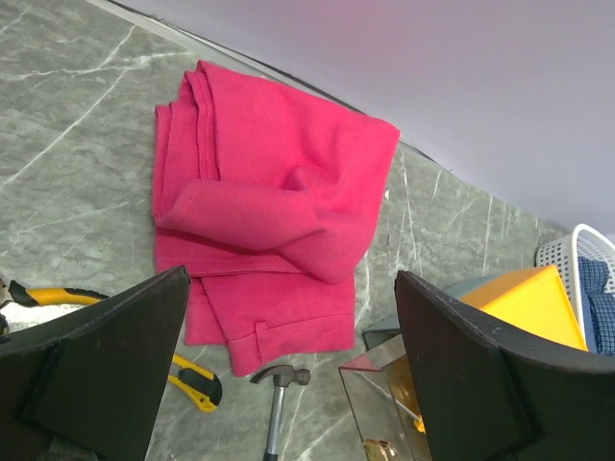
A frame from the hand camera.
Question: Distance between the toolbox at (524, 306) and the point at (18, 109) please
(in centimeters)
Answer: 56.6cm

Question: Measure how far the box cutter at (197, 385) and the point at (467, 279) are from each other. (in centimeters)
Answer: 46.8cm

Question: How far is the point at (209, 354) to the point at (193, 427)? (in centimeters)
Answer: 6.7cm

Question: How far is the point at (467, 279) from me, looking through this camera? (in centimeters)
Answer: 62.8cm

Question: ok so the toolbox at (524, 306) and the point at (193, 427), which one is further away from the camera in this shot
Answer: The toolbox at (524, 306)

